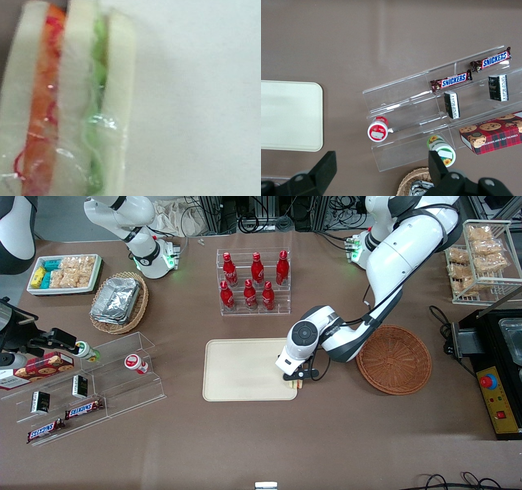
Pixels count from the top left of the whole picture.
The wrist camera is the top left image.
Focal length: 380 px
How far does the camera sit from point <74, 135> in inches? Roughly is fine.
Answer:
It's 5 inches away.
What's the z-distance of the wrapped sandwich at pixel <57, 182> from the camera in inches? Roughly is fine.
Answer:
4 inches.
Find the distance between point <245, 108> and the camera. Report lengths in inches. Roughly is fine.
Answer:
8 inches.
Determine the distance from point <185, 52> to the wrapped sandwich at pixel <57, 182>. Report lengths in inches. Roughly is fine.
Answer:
4 inches or so.
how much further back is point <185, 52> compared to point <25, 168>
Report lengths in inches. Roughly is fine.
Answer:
by 3 inches
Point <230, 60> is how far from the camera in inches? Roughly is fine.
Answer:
It's roughly 8 inches from the lens.
